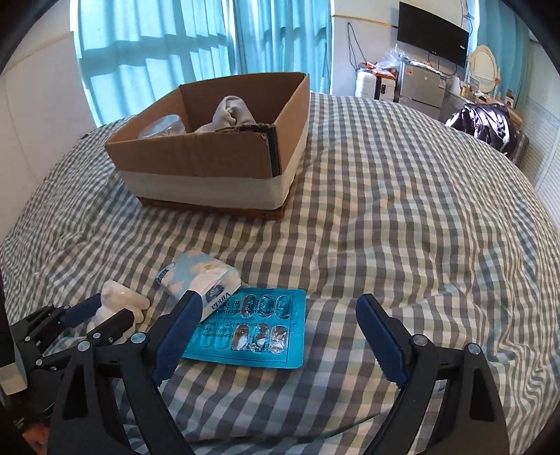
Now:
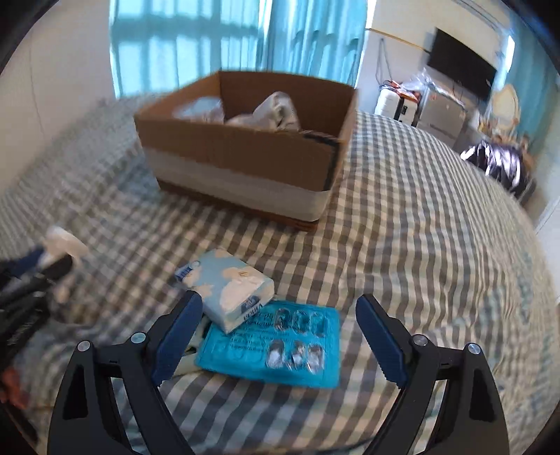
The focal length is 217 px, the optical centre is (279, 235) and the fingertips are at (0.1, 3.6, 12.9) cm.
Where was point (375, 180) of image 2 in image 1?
[343, 159]
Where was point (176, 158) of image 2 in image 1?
[147, 175]
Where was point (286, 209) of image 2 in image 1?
[248, 201]
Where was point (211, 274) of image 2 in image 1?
[183, 272]
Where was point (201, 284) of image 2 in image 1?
[174, 282]
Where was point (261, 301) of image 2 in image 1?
[227, 290]
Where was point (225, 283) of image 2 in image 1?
[192, 277]
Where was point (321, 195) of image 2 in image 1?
[273, 181]
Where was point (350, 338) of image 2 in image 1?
[320, 318]
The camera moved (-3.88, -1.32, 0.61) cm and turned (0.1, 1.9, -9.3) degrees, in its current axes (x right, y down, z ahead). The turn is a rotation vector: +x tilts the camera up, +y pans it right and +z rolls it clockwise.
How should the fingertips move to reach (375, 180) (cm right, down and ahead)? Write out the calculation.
Same point in image 1: (343, 159)
Lens distortion: too large to triangulate
Depth ≈ 26.7 cm
Right of the camera ≈ 13.1 cm
Down from the camera ≈ -7.4 cm
From the fingertips = (right, down, depth) − fingertips = (13.1, -7.4, 26.7) − (0.1, 3.6, 12.9) = (13.0, -11.0, 13.8) cm
Would closing now pinch that exact spot? no
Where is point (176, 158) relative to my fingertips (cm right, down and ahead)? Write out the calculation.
Same point in image 1: (147, 175)
Lens distortion: too large to triangulate
Depth ≈ 19.1 cm
Right of the camera ≈ -10.4 cm
Down from the camera ≈ -7.7 cm
From the fingertips = (right, down, depth) − fingertips = (-10.4, -7.7, 19.1) − (0.1, 3.6, 12.9) = (-10.5, -11.3, 6.2) cm
Would closing now pinch that exact spot? no
